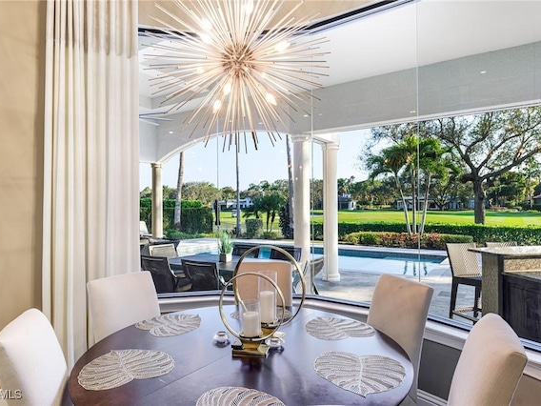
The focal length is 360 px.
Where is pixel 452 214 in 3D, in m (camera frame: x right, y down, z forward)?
(1.39, 0.09, 2.83)

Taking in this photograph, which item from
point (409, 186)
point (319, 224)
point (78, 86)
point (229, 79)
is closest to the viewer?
point (229, 79)

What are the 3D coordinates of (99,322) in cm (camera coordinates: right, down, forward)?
(-93, 65, 196)

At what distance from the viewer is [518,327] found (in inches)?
92.6

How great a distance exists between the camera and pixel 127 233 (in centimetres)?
280

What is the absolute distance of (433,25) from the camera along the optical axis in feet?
9.57

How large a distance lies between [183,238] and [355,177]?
1.79 m

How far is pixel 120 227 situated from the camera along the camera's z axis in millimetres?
2771

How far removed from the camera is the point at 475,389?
1103mm

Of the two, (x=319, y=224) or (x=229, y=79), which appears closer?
(x=229, y=79)

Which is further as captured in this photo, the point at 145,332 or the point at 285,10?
the point at 285,10

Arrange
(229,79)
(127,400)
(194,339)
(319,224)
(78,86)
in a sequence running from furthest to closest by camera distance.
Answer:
(319,224), (78,86), (229,79), (194,339), (127,400)

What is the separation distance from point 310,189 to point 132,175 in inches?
70.6

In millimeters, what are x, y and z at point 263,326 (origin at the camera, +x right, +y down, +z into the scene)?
(-35, 580, 1713)

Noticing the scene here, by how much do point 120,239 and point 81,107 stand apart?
1.01 m

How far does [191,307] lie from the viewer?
3.25m

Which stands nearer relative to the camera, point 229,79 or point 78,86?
point 229,79

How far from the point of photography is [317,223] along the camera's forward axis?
380cm

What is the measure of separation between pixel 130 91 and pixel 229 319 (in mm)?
1928

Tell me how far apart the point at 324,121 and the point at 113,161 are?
2.05m

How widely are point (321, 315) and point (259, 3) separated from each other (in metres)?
1.74

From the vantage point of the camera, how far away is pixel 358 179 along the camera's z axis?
11.2 feet

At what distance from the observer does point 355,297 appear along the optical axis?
128 inches
